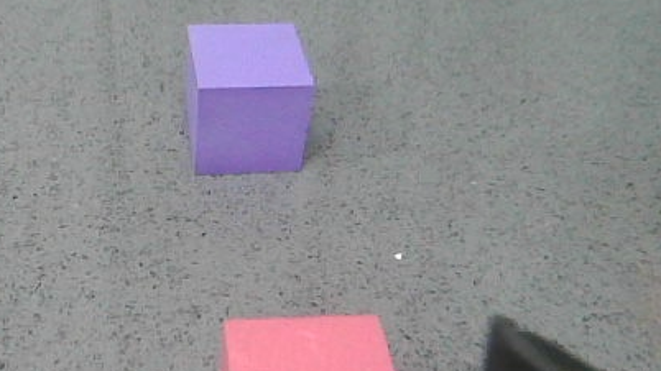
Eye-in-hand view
(1) Let's figure out how wide the purple cube is.
Solution: Approximately 65 mm.
(2) Where along the depth axis is the purple cube, counting from the camera?
Solution: 412 mm or so.
